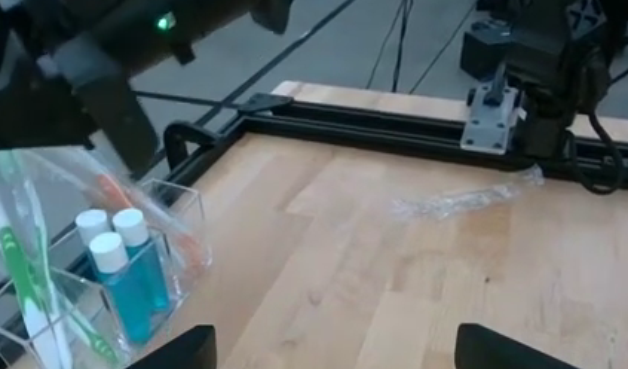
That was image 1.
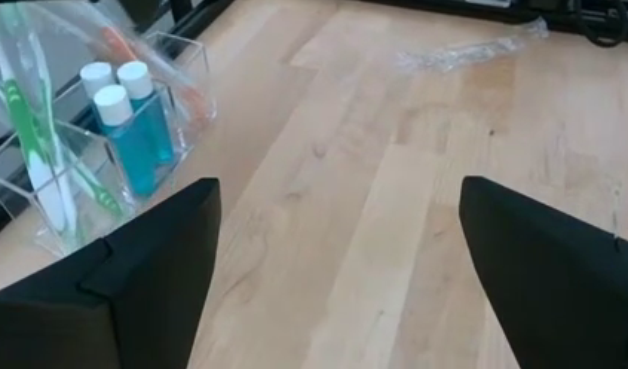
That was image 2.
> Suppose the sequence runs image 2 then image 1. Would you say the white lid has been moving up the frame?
no
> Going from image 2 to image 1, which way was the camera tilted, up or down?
up
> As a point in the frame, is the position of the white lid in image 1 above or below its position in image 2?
below
